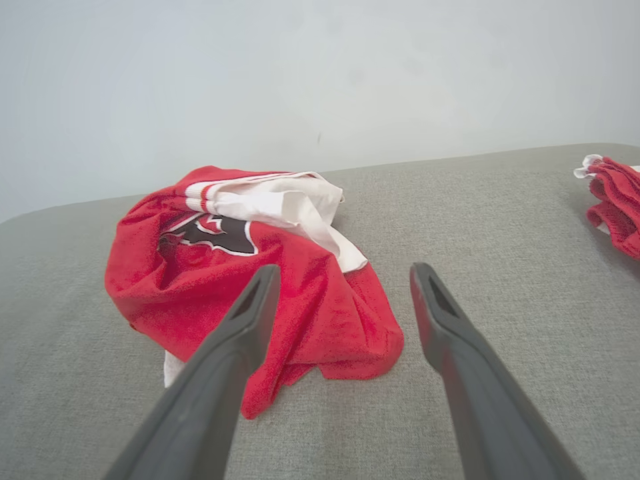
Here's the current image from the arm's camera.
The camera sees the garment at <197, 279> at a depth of 19.5 centimeters.
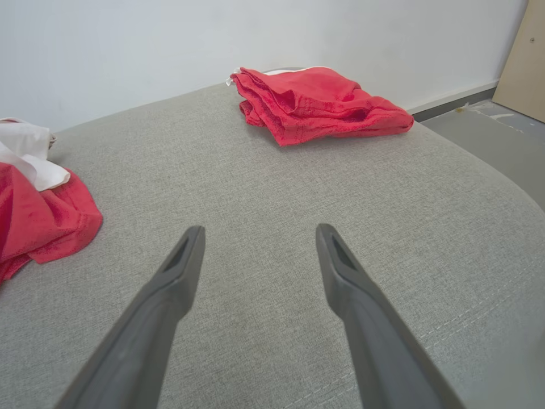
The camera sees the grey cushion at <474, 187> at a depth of 23.8 centimeters.
